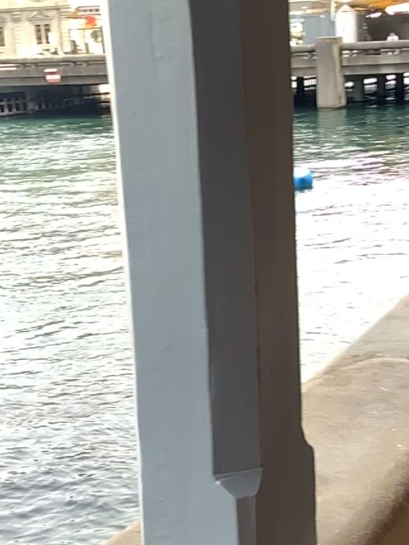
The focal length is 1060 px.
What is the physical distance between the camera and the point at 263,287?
1483mm

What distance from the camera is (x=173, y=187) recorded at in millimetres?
1432

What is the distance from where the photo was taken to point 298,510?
1.70 m

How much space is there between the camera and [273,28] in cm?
145

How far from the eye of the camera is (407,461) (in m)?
2.11

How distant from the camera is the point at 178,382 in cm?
150

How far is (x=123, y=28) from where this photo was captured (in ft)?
4.69

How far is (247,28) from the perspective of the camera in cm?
141

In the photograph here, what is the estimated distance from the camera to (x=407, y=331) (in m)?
2.99
